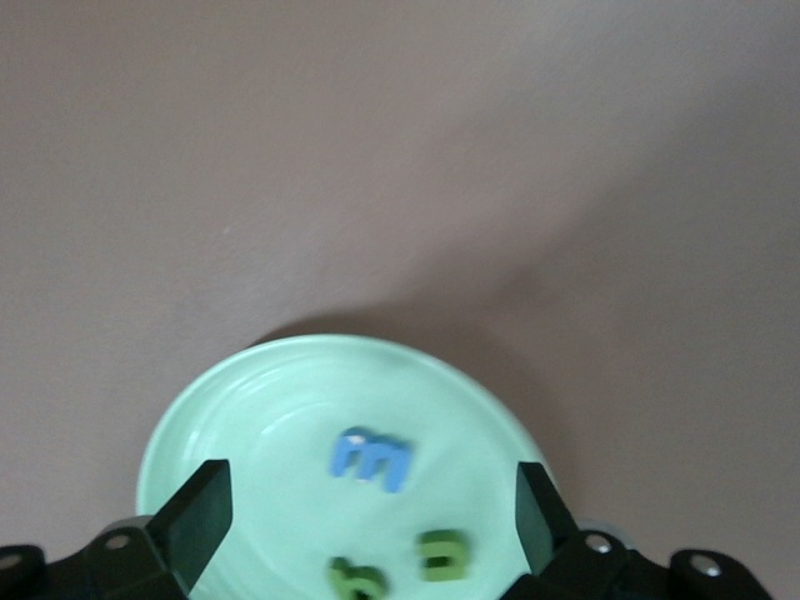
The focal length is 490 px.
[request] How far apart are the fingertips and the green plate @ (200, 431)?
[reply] 119 mm
